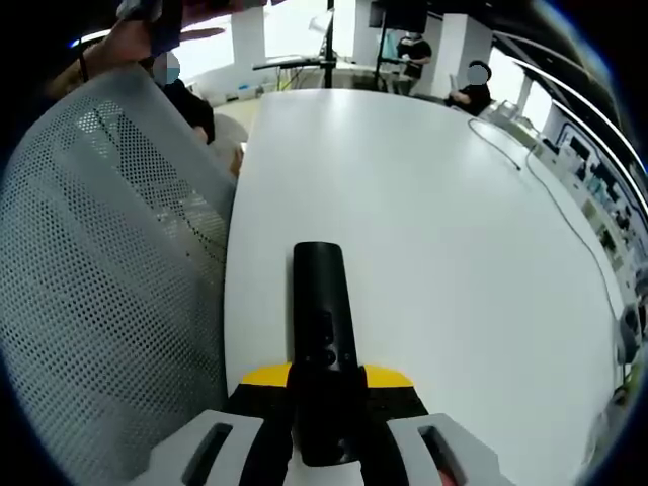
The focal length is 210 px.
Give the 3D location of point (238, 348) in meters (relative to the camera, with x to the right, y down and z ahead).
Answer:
(-0.059, 0.062, 0.130)

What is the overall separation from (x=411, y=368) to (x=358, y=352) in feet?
0.13

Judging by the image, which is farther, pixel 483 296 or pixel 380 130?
pixel 380 130

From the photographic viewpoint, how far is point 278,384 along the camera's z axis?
0.08 metres

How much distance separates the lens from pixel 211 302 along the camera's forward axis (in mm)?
163

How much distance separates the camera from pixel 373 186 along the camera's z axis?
9.04 inches

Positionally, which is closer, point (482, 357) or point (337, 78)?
point (482, 357)

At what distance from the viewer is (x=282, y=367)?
0.10 metres

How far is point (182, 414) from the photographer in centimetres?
9.3

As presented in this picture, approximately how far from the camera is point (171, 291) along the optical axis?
0.13m

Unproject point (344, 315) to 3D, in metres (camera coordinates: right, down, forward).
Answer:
(0.013, 0.034, 0.127)

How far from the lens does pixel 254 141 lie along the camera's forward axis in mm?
292

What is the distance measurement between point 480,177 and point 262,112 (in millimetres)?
458

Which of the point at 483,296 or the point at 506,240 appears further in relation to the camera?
the point at 506,240

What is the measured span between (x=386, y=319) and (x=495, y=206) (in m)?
0.26

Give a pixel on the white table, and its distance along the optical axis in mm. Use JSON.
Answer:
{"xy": [424, 223], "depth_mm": 200}

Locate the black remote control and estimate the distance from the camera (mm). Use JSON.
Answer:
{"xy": [324, 344], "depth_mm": 114}

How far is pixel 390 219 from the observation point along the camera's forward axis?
20.1 centimetres
